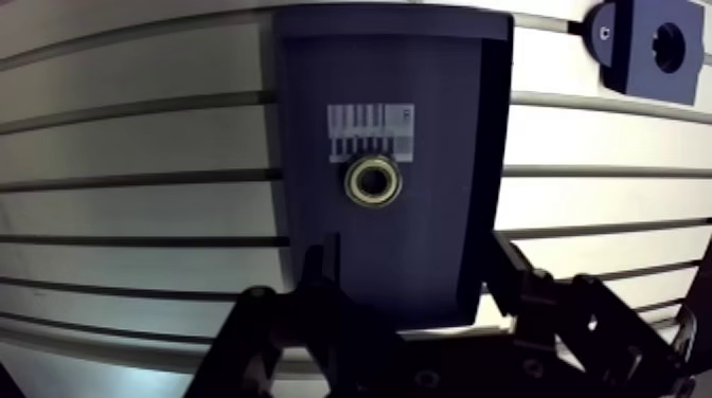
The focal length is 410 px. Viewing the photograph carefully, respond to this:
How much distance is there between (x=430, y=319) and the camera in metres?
0.287

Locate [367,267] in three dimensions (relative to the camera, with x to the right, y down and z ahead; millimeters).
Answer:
(18, 44, 280)

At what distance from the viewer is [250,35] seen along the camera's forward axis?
0.217 metres

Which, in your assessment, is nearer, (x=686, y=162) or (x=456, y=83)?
(x=456, y=83)

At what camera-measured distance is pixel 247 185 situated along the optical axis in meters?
0.259

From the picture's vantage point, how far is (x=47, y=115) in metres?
0.238

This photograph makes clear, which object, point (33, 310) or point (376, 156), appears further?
point (33, 310)

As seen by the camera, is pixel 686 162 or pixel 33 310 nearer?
pixel 686 162

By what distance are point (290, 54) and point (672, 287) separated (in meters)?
0.418

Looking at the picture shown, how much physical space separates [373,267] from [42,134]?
0.867ft

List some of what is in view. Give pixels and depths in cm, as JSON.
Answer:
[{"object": "housing", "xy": [648, 49], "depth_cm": 19.0}, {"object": "dark blue tray", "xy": [445, 105], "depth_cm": 23.0}, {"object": "barcode label", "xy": [371, 130], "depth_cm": 23.6}, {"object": "bearing", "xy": [372, 182], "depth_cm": 24.6}]

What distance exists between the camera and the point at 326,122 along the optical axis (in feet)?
0.766

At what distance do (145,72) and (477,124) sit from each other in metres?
0.208

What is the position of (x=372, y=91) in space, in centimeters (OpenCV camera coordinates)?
(1.8, -6.4, 22.6)

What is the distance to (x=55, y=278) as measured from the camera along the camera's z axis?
296 mm

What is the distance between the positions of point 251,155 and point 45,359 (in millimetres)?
337

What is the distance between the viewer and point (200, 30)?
0.215m

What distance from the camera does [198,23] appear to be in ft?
0.715
